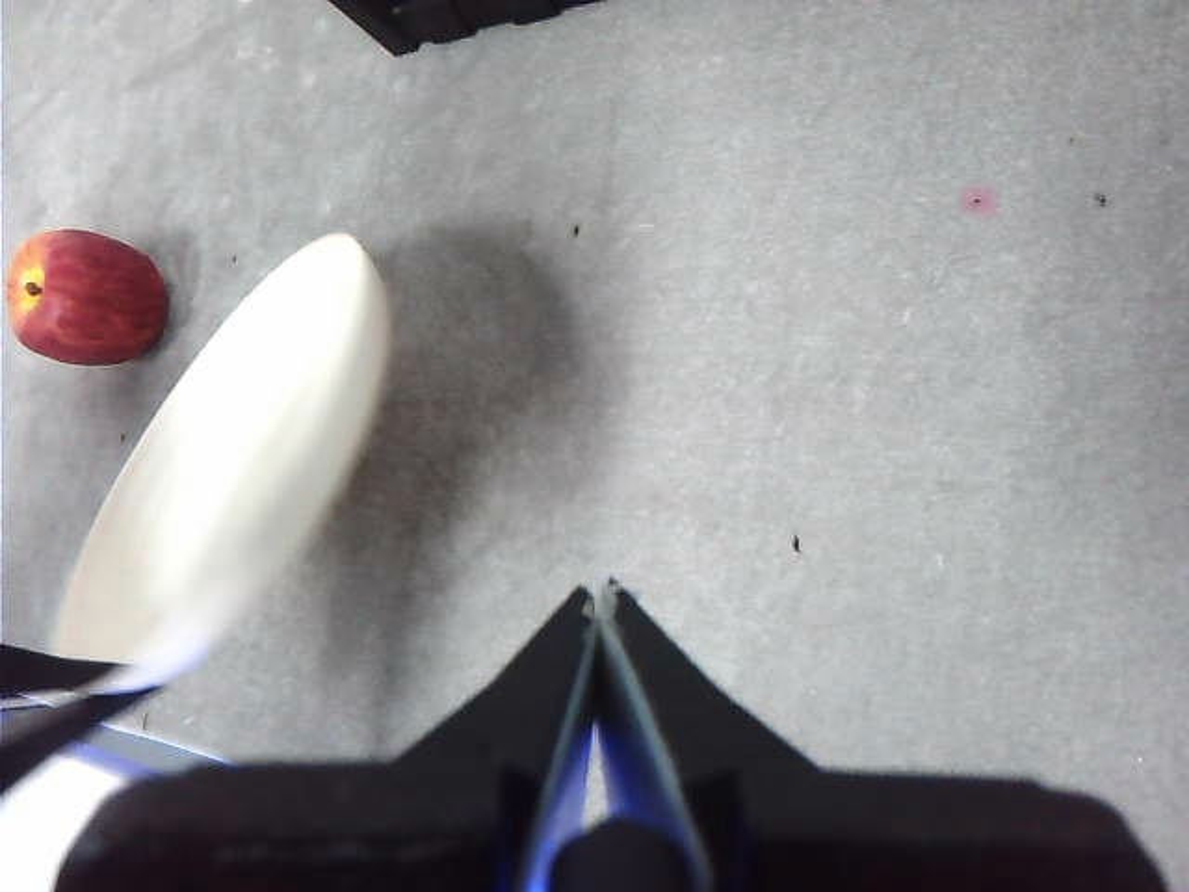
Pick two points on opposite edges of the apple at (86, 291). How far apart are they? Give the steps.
True size ≈ 7.0 cm
Endpoints: (86, 231), (86, 363)
Size in the image = 363 − 231 = 132 px
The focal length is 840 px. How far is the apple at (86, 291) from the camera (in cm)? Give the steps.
Distance from the camera = focal length × true size ÷ size in the image = 840 × 7.0 ÷ 132 = 44.5 cm
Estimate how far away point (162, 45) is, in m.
0.53
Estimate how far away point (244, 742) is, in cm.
39.7
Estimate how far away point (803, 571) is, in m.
0.30
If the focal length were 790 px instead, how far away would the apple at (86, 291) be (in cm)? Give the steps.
Distance from the camera = focal length × true size ÷ size in the image = 790 × 7.0 ÷ 132 = 41.9 cm
